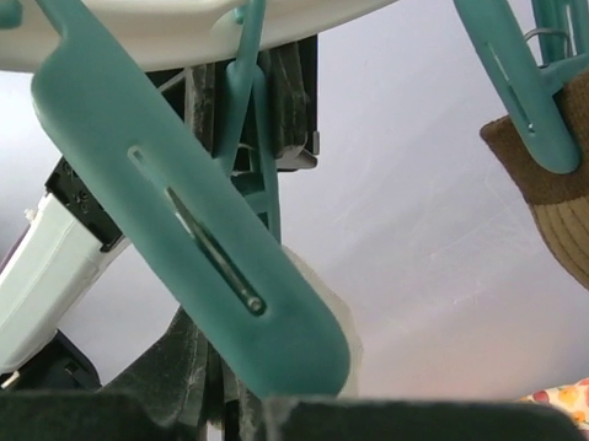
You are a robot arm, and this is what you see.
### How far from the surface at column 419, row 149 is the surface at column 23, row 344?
The distance of the surface at column 23, row 344 from the surface at column 419, row 149 is about 47.5 cm.

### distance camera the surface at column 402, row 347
The estimated depth of the surface at column 402, row 347 from the camera is 70.2 cm.

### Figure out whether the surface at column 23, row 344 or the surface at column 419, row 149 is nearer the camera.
Of the surface at column 419, row 149 and the surface at column 23, row 344, the one in front from the camera's view is the surface at column 23, row 344.

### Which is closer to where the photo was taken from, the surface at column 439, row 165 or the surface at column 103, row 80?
Between the surface at column 439, row 165 and the surface at column 103, row 80, the one that comes first in depth is the surface at column 103, row 80.

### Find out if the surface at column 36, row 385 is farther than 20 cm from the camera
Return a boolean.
True

